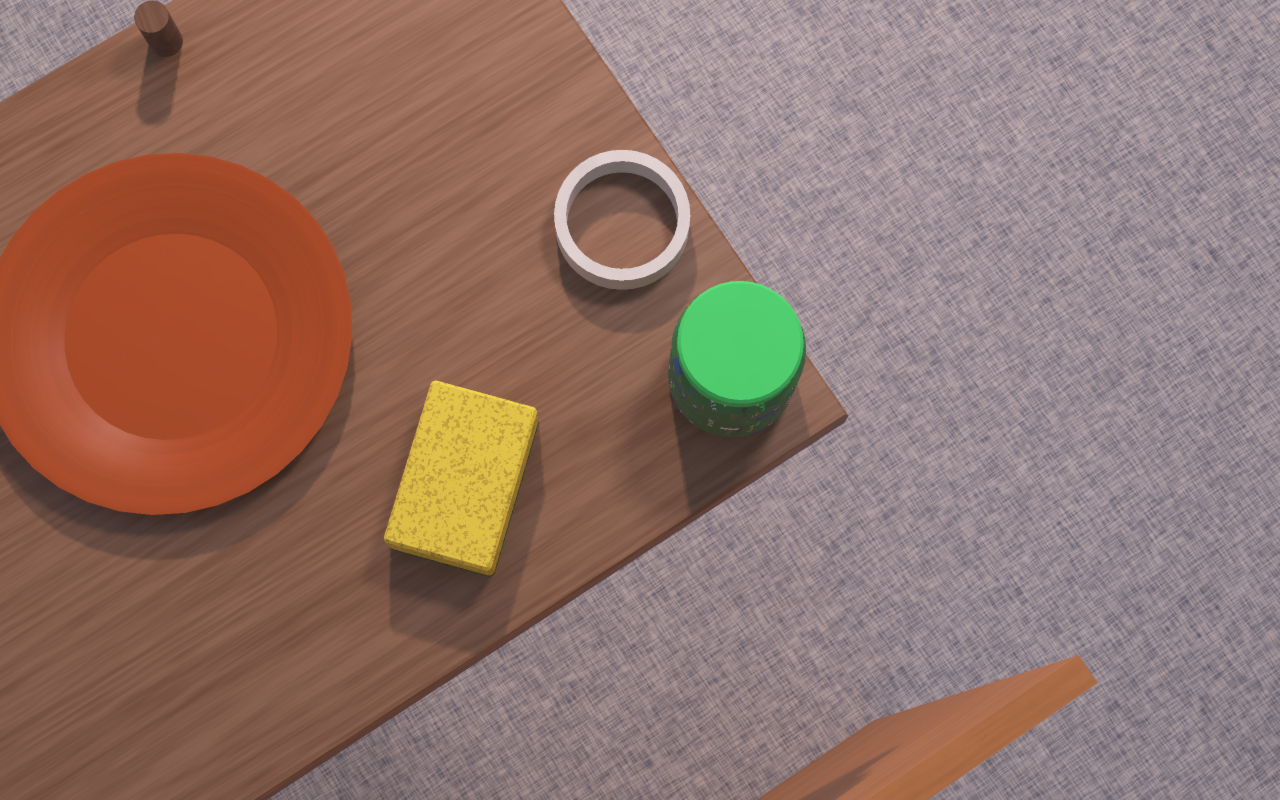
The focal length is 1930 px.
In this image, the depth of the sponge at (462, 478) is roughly 125 cm.
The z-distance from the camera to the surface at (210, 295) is 131 cm.
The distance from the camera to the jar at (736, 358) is 121 cm.
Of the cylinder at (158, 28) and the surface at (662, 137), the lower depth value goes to the cylinder at (158, 28).
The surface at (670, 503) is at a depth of 129 cm.
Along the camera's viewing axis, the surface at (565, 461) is 130 cm out.
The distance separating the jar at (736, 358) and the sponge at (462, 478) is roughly 20 cm.
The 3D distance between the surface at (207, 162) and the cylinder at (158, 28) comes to 10 cm.
